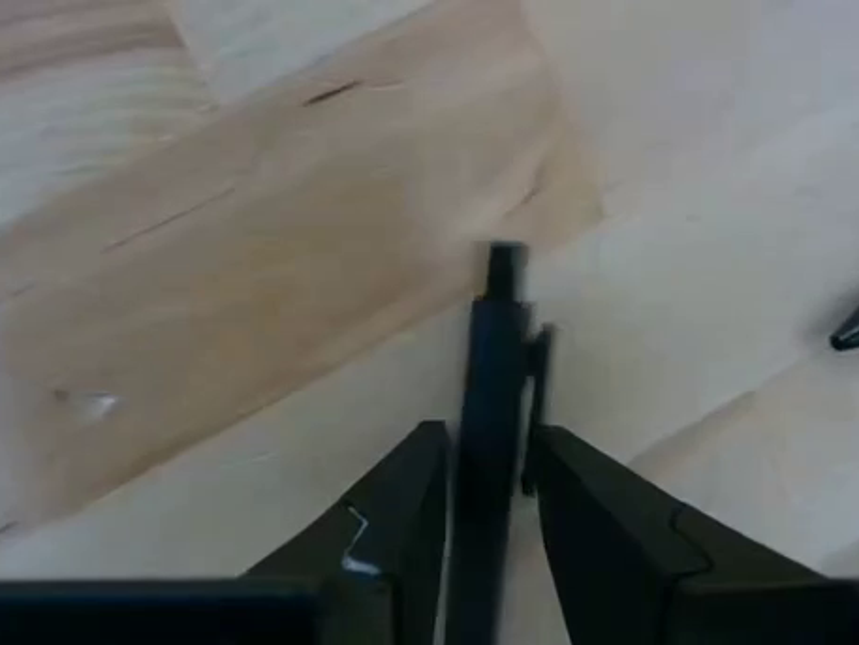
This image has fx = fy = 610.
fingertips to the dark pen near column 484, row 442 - 1 centimetre.
